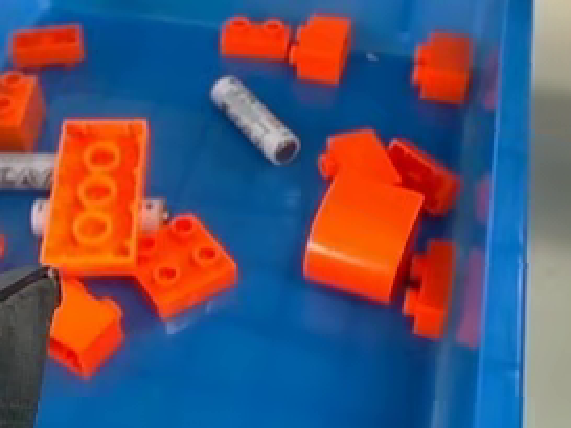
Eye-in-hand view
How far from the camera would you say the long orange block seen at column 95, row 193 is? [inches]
10.6 in
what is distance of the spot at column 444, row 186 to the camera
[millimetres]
291 mm
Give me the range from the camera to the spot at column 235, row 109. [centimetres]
31.8 cm
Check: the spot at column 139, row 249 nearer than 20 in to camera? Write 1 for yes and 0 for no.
1
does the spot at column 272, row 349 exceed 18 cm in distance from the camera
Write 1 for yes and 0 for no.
1
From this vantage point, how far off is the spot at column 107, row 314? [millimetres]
244 mm
